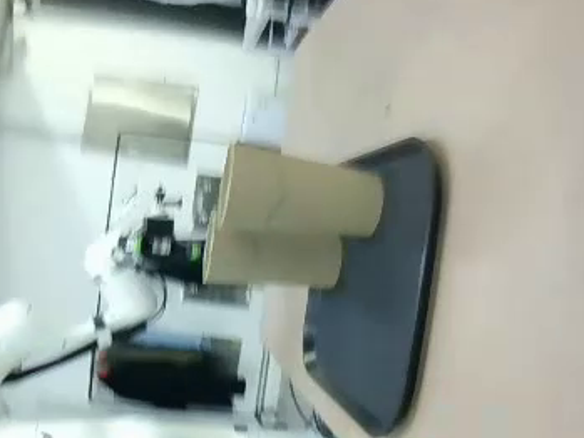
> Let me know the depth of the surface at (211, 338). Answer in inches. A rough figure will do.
168in.
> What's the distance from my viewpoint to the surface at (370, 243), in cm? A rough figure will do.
62cm.
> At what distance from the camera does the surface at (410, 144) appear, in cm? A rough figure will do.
53cm.
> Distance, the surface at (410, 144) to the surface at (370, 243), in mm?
130mm.
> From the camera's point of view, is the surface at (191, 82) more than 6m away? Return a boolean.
False
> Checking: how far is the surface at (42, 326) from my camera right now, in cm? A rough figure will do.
104cm.
